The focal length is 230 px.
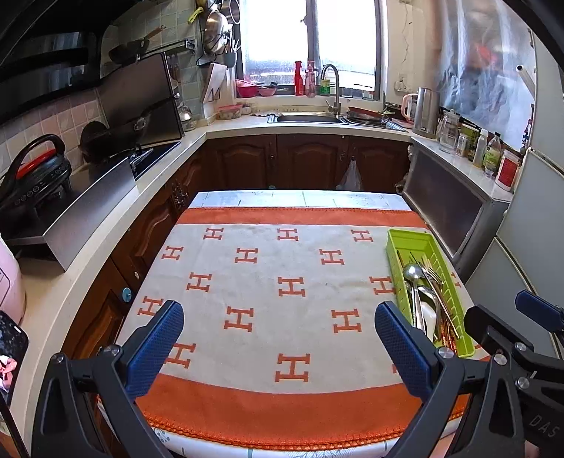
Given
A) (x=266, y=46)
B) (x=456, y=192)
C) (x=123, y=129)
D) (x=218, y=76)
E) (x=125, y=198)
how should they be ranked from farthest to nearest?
(x=266, y=46)
(x=218, y=76)
(x=456, y=192)
(x=123, y=129)
(x=125, y=198)

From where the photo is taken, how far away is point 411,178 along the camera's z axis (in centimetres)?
107.1

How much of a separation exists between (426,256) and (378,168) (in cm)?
83.2

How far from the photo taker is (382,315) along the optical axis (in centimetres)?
10.0

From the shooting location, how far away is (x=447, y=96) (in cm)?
91.7

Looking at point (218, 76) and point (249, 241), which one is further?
point (218, 76)

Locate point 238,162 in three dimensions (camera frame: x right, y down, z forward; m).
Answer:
(-0.219, -0.342, 1.122)

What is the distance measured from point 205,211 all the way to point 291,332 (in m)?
0.417

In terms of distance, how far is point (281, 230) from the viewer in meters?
0.531

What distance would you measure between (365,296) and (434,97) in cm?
120.6

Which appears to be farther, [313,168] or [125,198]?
[313,168]

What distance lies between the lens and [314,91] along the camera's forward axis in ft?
4.528

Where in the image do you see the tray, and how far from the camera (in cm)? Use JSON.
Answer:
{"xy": [408, 238], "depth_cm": 45.7}

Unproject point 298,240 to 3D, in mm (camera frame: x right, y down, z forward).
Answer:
(36, 26, 502)

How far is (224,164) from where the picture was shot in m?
1.123

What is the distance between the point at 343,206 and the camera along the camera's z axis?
0.622 m

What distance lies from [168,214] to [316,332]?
0.617 metres

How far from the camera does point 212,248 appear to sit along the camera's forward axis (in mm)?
484
